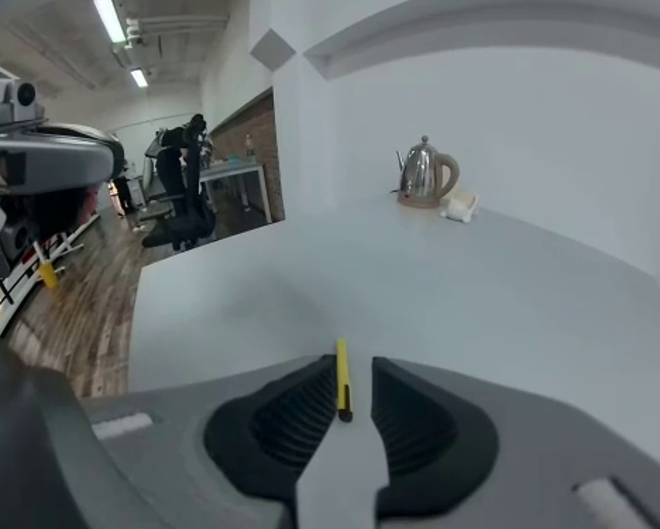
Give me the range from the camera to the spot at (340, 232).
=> 0.498 m
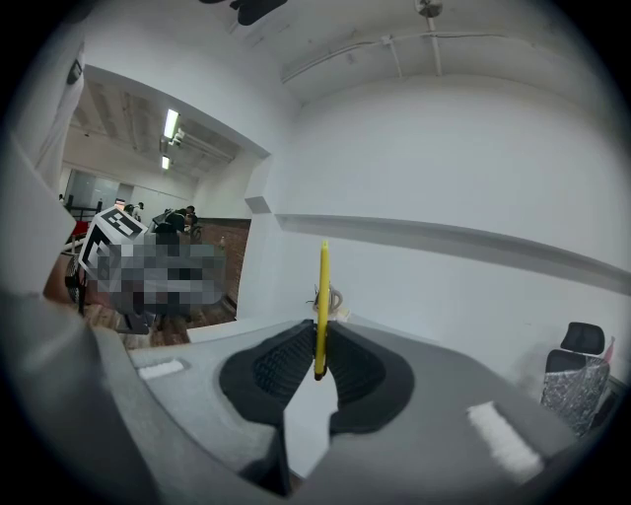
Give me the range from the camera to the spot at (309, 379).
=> 0.403 m
